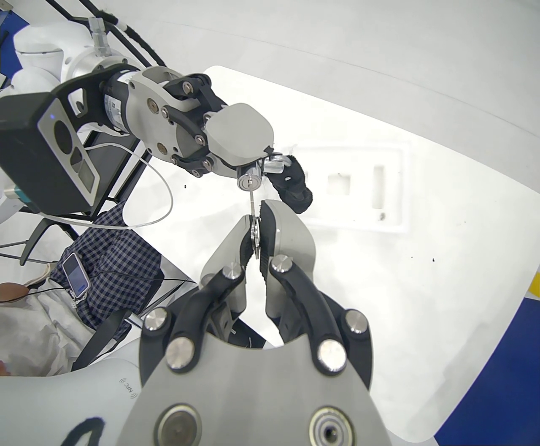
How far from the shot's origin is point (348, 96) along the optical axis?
1.135m

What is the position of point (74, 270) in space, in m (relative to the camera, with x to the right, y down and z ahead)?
(-0.660, 0.191, 0.689)

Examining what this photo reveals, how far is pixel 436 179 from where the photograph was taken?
0.420m

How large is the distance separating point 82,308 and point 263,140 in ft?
2.776

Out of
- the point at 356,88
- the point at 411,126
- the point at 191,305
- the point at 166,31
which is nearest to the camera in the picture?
the point at 191,305

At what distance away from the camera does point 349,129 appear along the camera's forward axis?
0.487 metres

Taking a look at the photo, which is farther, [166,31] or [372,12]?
[166,31]

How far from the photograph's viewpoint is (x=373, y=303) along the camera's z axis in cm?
42.8

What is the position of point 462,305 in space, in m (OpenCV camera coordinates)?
(0.419, 0.183, 0.377)

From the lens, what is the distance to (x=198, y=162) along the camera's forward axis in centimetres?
17.8

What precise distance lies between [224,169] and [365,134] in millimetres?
443

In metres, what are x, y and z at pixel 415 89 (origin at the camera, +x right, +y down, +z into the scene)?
(0.861, -0.703, 1.028)

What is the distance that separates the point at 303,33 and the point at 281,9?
315 millimetres

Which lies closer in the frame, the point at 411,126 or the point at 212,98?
the point at 212,98

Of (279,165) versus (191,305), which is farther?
(279,165)

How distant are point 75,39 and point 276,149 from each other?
1.307ft

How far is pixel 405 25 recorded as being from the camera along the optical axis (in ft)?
3.571

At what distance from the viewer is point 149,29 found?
172.9 centimetres

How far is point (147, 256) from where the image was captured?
713 mm

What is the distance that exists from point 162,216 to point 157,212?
2.5 centimetres

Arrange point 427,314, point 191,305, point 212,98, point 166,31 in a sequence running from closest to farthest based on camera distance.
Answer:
point 191,305, point 212,98, point 427,314, point 166,31

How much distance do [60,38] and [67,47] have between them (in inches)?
0.68

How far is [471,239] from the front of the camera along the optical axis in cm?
38.9
